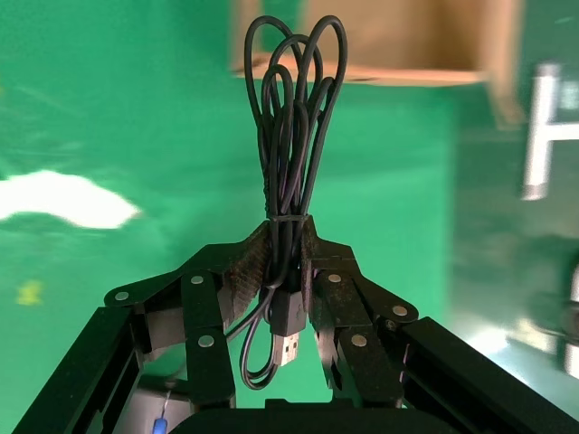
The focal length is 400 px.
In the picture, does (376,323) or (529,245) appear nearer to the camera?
(376,323)

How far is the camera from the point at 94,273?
24.3 cm

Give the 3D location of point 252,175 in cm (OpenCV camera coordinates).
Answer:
(-2.7, -2.9, 28.0)

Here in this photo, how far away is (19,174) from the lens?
0.218m

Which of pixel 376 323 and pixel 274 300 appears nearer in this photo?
pixel 376 323

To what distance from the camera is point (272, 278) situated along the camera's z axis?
5.63 inches

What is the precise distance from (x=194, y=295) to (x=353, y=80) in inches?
9.22

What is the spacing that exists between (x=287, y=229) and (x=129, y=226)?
0.149 m

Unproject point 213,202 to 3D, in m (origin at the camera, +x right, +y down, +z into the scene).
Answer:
(-0.053, -0.010, 0.270)

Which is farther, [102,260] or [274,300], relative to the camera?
[102,260]

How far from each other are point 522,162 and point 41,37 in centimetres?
41.0

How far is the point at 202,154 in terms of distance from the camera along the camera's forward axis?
0.262 metres

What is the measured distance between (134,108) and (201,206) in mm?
76

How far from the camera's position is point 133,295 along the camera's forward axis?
0.335ft

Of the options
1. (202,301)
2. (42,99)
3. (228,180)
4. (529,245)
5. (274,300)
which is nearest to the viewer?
(202,301)

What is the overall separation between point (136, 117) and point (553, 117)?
39.0cm

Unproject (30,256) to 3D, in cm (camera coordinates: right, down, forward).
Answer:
(-15.7, 2.4, 22.6)

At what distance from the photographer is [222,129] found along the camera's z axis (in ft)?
0.871

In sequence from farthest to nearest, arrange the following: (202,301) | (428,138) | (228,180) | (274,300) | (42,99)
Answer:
(428,138), (228,180), (42,99), (274,300), (202,301)

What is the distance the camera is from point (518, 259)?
41.6 cm

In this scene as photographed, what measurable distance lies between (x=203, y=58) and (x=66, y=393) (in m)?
0.229

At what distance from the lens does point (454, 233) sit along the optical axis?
370 mm

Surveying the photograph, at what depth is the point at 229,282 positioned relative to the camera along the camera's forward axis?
0.117 m
